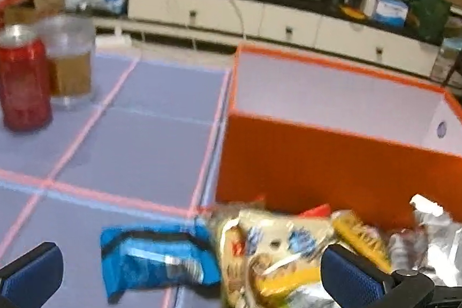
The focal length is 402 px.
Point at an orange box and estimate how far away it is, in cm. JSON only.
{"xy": [348, 160], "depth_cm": 33.2}
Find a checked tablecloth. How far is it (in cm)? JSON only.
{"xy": [91, 160], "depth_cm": 41.7}
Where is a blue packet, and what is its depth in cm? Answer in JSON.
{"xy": [154, 258], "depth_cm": 28.8}
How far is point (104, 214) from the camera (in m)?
0.357
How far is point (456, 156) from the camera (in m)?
0.311
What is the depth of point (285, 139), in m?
0.329
